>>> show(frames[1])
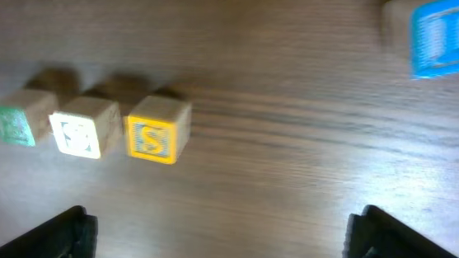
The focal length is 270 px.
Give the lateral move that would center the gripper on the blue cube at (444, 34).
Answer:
Roughly 3.6 inches to the right.
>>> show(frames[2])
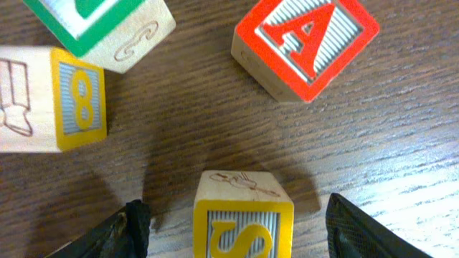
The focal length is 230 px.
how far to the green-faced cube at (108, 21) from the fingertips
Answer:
roughly 3.1 inches
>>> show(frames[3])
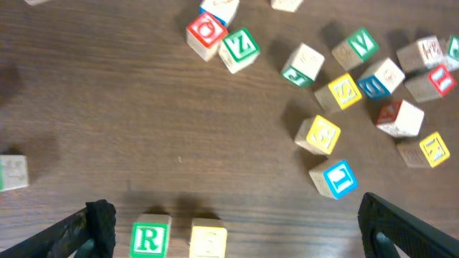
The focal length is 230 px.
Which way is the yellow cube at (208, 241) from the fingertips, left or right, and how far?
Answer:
0.7 inches to the left, roughly.
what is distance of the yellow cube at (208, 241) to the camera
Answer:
That's 8.3 inches.
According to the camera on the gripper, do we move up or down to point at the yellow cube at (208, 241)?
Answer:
Move down in the image.
